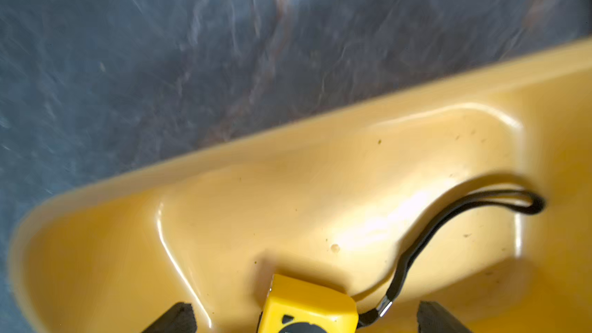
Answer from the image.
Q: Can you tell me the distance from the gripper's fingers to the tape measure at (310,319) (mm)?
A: 52
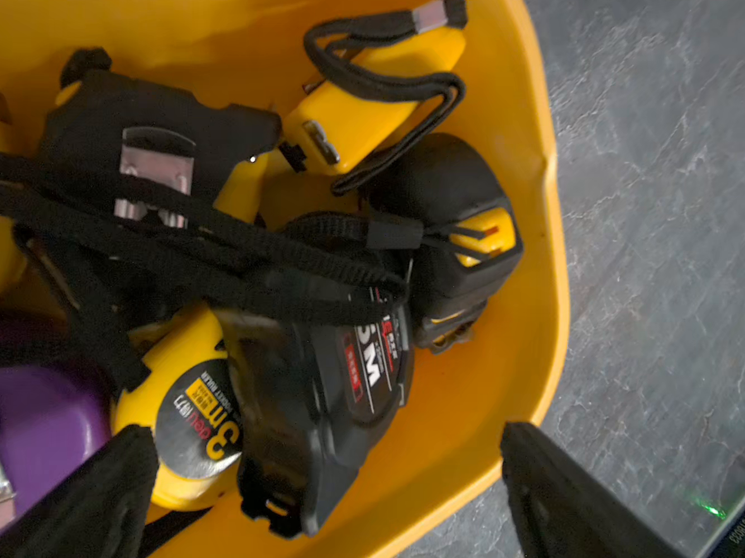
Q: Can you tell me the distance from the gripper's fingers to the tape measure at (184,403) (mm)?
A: 48
